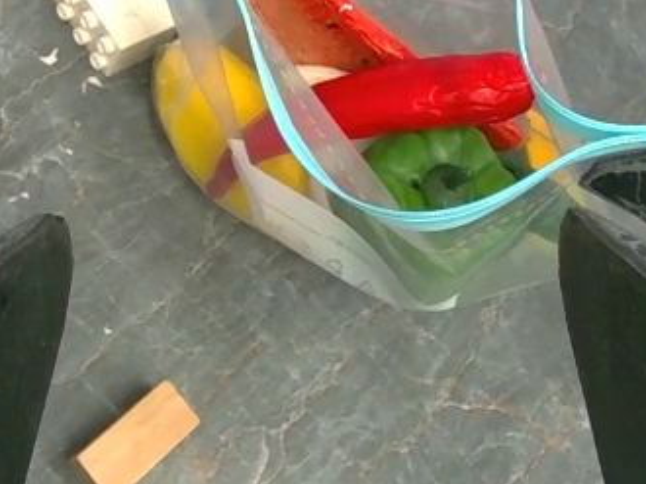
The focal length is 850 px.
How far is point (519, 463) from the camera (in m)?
0.463
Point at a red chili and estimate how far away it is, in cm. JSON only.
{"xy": [439, 93], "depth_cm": 31.3}
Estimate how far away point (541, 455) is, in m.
0.472
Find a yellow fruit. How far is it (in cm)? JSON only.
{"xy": [184, 112], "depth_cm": 40.7}
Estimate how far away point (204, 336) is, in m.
0.413
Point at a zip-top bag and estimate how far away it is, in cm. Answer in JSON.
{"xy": [369, 122], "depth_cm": 32.5}
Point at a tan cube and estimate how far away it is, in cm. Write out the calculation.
Position in the image: (155, 426)
Edge pixels: (93, 481), (184, 401)
Size in pixels = √((184 - 93)² + (481 - 401)²) = 121 px
True size ≈ 4.8 cm
Depth = focal length · true size / size in pixels = 850 · 4.8 / 121 = 33.7 cm
